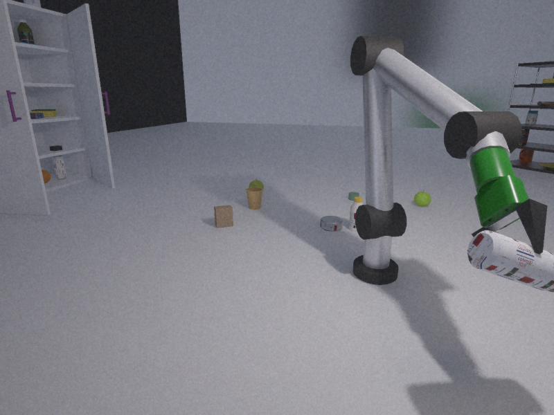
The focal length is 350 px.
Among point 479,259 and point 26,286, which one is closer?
point 479,259

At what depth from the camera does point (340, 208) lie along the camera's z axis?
1.55 metres

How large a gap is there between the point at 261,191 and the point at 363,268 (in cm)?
68.3

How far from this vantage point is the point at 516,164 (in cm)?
244.2

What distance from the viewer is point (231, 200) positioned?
65.14 inches

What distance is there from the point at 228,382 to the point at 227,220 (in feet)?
2.50

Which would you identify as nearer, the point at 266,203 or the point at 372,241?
the point at 372,241

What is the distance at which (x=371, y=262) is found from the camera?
0.94m

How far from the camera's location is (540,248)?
19.94 inches

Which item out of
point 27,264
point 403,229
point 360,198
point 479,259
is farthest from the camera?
point 360,198

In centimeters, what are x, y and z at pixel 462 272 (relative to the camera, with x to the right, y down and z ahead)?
(52.9, 18.6, 99.4)

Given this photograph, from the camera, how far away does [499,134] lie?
65.8 cm

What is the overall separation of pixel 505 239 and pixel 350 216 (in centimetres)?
78.5

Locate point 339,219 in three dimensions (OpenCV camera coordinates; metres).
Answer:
(0.235, 0.045, 1.311)

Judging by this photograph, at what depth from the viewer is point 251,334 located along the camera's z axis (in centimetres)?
73.6

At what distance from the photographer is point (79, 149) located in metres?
1.97

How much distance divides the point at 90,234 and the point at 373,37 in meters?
1.11
